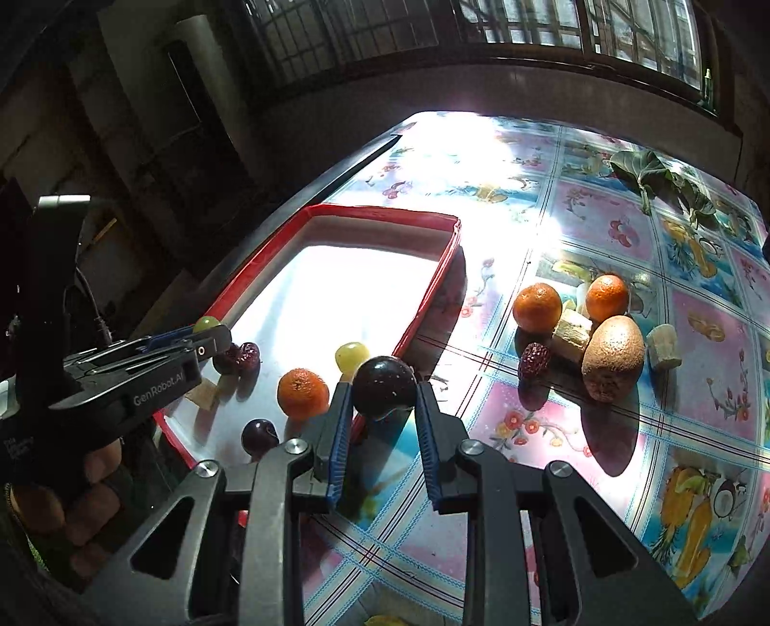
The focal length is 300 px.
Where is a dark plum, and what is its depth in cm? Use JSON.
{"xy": [383, 383], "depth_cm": 11.7}
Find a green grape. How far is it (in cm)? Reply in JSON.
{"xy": [354, 353], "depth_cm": 20.3}
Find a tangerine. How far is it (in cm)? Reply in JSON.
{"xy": [303, 394], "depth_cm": 18.0}
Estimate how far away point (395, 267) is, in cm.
27.7
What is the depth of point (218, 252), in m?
1.541
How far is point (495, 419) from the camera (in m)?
0.170
